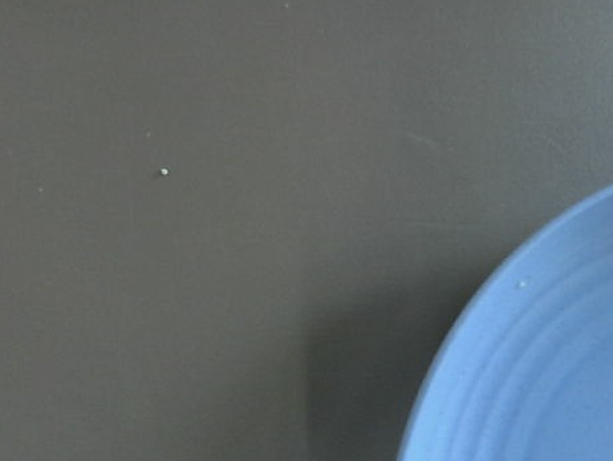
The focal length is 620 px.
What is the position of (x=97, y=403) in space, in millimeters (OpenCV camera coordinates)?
(-61, 51, 188)

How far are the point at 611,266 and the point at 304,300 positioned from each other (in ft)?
0.32

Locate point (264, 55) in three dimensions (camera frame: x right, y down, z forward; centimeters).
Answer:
(-1.3, -5.6, 19.8)

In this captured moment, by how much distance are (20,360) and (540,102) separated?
0.18 metres

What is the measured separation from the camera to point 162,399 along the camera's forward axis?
0.620 ft

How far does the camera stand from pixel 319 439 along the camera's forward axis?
0.622ft

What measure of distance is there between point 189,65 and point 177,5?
0.02 meters

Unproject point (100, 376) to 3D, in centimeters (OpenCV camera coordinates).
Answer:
(-6.1, 4.3, 18.9)

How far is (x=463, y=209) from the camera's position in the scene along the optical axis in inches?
7.76

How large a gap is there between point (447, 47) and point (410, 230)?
63 millimetres

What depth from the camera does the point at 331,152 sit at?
0.20 m

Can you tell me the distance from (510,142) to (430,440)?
97 mm

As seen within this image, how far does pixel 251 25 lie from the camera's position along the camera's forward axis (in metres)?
0.20

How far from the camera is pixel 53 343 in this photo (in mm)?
189

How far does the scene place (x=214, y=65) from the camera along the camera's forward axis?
7.77 inches

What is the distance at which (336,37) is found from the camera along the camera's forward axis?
20.0 centimetres

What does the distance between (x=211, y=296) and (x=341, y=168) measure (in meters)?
0.06

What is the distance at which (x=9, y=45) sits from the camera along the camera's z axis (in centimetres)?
19.5
